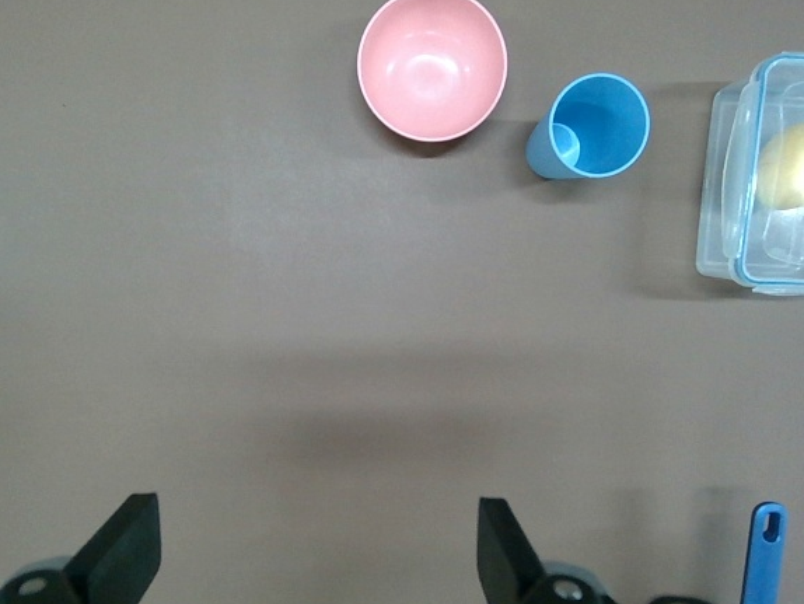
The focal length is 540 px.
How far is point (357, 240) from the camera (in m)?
0.550
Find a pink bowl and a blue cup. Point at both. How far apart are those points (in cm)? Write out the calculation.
Pink bowl: at (432, 63), depth ≈ 52.1 cm
Blue cup: at (594, 131), depth ≈ 50.7 cm
Difference in the image plane ≈ 16.6 cm
Depth difference = 52.1 - 50.7 = 1.4 cm
Straight-line distance = √(difference in the image plane² + depth difference²) = √(16.6² + 1.4²) = 16.7 cm
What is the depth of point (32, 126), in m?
0.538
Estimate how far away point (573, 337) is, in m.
0.560
